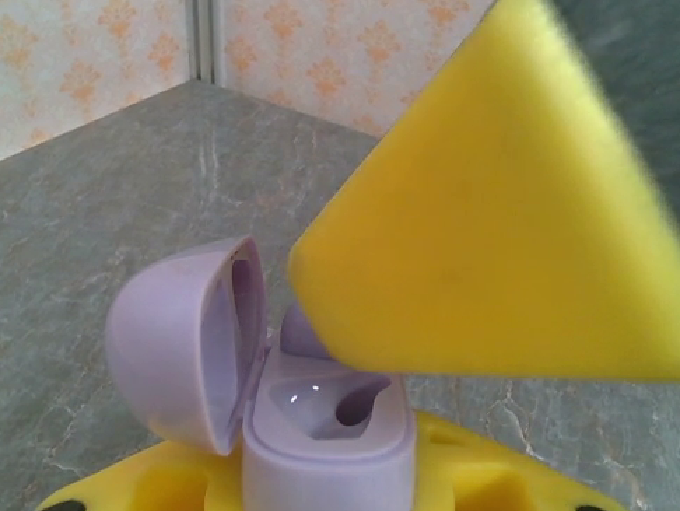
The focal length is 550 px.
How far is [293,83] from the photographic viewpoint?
2.495ft

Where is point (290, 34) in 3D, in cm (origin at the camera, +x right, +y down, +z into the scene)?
(-6.6, -29.6, 72.4)

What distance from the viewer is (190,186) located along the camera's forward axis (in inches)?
21.62

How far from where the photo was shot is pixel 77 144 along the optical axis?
0.594 m

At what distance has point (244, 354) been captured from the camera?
77 mm

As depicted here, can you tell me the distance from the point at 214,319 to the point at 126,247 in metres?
0.436

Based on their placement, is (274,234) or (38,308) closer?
(38,308)

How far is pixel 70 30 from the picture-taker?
604mm

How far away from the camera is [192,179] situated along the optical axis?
1.842 ft

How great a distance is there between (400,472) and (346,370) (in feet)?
0.059

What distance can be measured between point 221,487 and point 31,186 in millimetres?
550

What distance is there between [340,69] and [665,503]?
578 millimetres

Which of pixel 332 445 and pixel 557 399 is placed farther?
pixel 557 399

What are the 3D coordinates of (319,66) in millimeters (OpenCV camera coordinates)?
(-27, -253, 728)

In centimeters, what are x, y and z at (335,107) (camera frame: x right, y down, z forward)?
(-0.7, -20.4, 74.9)

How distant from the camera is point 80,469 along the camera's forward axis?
31.0cm

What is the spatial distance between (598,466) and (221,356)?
35.3cm

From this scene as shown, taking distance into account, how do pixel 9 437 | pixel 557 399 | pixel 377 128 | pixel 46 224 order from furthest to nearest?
pixel 377 128, pixel 46 224, pixel 557 399, pixel 9 437

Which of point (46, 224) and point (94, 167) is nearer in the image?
point (46, 224)

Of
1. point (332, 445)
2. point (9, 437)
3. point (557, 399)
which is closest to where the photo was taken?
point (332, 445)

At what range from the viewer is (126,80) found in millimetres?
702

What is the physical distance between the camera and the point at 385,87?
699 millimetres

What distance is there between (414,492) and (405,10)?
0.656 meters
